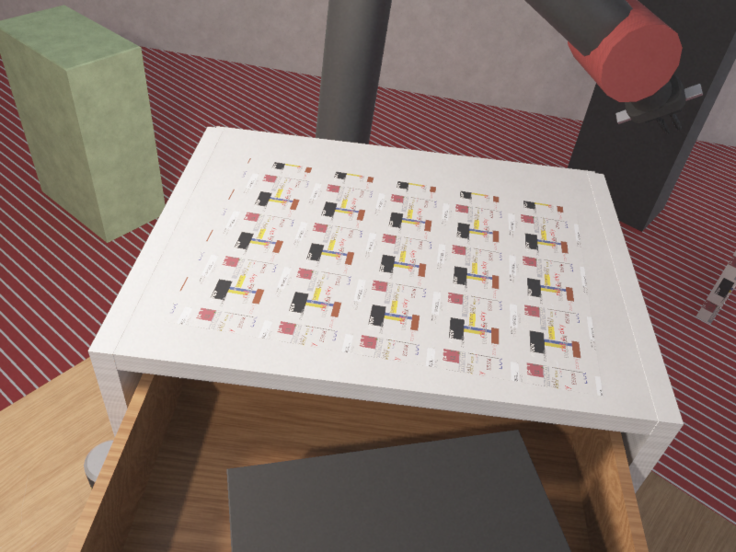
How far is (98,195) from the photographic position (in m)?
2.386

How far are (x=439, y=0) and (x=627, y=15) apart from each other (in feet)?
9.305

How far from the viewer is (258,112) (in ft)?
11.010

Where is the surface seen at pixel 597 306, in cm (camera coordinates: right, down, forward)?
(17.2, 2.3, 49.5)

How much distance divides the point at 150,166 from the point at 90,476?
1.994 metres

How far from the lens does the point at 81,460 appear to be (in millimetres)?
845

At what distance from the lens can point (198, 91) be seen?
11.367 feet

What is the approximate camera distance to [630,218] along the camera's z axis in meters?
2.877

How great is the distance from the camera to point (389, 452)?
0.414 meters

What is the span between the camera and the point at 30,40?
217.7cm

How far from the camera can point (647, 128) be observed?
263.8 centimetres

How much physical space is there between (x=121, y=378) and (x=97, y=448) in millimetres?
317

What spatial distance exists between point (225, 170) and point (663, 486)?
715 millimetres

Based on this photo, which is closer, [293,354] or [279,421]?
[293,354]

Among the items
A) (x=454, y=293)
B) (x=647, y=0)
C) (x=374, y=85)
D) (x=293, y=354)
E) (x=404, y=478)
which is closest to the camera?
(x=404, y=478)

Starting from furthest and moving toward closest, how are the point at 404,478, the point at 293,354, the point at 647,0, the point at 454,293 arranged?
the point at 647,0 → the point at 454,293 → the point at 293,354 → the point at 404,478

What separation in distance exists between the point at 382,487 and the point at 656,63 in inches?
22.26

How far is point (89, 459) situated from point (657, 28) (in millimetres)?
748

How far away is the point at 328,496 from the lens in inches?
15.30

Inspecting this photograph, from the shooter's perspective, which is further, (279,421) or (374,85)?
(374,85)

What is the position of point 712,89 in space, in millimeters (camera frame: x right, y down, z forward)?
(1298, -702, 2482)

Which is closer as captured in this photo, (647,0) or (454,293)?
(454,293)

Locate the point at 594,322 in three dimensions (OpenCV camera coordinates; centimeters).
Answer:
(16.6, 3.4, 48.2)
